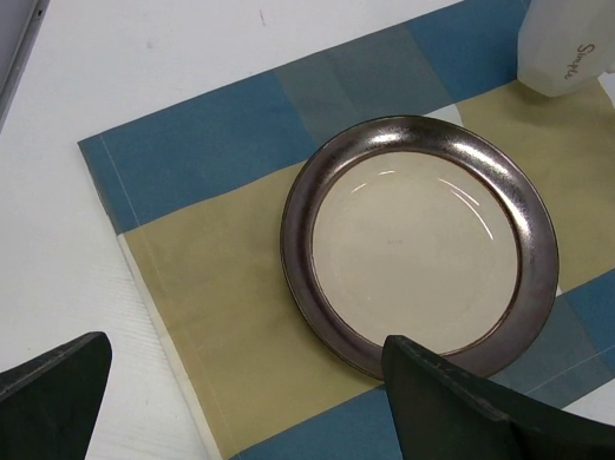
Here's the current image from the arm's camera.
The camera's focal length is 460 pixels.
- Take the plate located at (418, 236) as the reference point: in the frame, is the mug up or down from it?
A) down B) up
- B
- Keeping the gripper fixed, does the mug need to slide rightward to come in line with it?
A) Yes B) No
- B
- Taking the mug as the fixed target, in which direction, right or left, must the plate located at (418, 236) travel within the frame?
A) left B) right
- B
- Compared with the placemat located at (192, 177), is the plate located at (418, 236) on the right or the left in the picture?
A) left B) right
- B
- Toward the mug in the image: is the placemat located at (192, 177) moved up or down?
A) down B) up
- B
